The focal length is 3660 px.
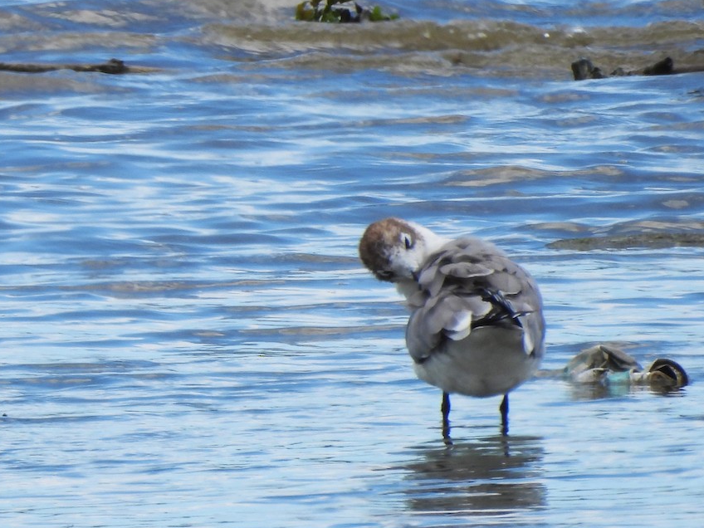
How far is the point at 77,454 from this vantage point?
10390 millimetres

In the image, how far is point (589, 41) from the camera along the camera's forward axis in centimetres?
3332

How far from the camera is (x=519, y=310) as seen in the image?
32.9ft

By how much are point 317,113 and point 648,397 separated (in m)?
14.4

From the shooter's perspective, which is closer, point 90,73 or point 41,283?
point 41,283

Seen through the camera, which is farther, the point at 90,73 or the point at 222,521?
the point at 90,73

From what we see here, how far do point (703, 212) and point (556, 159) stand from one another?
2875 mm

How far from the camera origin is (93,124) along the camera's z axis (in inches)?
982

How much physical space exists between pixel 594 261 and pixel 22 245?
9.80 feet

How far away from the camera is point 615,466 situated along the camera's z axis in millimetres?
9633

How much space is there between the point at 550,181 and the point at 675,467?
11290mm

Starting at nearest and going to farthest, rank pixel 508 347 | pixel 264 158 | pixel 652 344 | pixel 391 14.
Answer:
1. pixel 508 347
2. pixel 652 344
3. pixel 264 158
4. pixel 391 14

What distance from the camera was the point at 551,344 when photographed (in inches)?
521

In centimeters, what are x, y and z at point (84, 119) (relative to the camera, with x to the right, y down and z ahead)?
(-185, -99, 2532)

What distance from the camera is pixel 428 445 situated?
1063 centimetres

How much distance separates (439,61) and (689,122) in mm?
6224

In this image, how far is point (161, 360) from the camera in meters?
13.1

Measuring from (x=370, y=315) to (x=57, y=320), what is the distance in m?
1.26

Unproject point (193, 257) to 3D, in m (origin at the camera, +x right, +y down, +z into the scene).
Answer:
(-0.75, -0.03, 17.40)

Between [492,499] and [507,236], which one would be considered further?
[507,236]

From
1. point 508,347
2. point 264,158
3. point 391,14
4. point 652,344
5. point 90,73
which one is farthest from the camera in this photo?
point 391,14

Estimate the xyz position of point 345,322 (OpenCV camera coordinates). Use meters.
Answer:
(-0.02, 0.23, 14.44)

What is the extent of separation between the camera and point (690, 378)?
1206 centimetres
